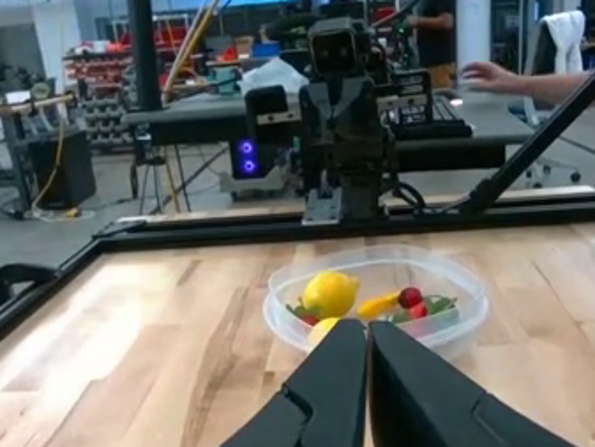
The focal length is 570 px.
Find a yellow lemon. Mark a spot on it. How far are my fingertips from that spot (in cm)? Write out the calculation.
Where the fingertips would meet: at (365, 344), depth ≈ 11.0 cm
Yellow lemon: at (332, 288), depth ≈ 46.0 cm
Forward = object depth − fingertip depth = 46.0 − 11.0 = 35.0 cm
Right of the fingertips ≈ 0.6 cm
Down from the fingertips ≈ 1.7 cm
Distance = √(forward² + right² + down²) = √(35.0² + 0.6² + 1.7²) = 35.0 cm
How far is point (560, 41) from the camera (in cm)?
321.0
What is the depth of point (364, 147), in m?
0.716
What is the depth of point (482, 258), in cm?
62.1
